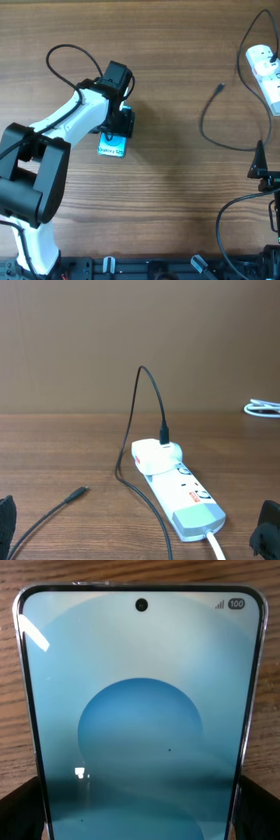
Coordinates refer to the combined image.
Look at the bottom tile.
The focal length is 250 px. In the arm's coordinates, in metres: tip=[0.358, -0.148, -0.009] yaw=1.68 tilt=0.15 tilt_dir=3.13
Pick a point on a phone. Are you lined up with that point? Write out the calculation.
Phone: at (138, 700)
Spot straight below the gripper: (136, 789)
Offset right in the picture ≈ 0.000 m
Offset up in the picture ≈ 0.037 m
Picture right, in the arm's axes = (cos(yaw), sin(yaw)) = (cos(1.68), sin(1.68)) = (-0.109, 0.994)
Picture up, in the arm's axes = (-sin(yaw), cos(yaw)) = (-0.994, -0.109)
Move = offset right · picture right + offset up · picture up = 0.000 · (-0.109, 0.994) + 0.037 · (-0.994, -0.109) = (-0.037, -0.004) m
Target = tip + move = (0.358, -0.148) + (-0.037, -0.004) = (0.321, -0.152) m
Length of the move = √((-0.037)² + (-0.004)²) = 0.037 m
Lined up (within 0.02 m)? 0.037 ≥ 0.02, so no
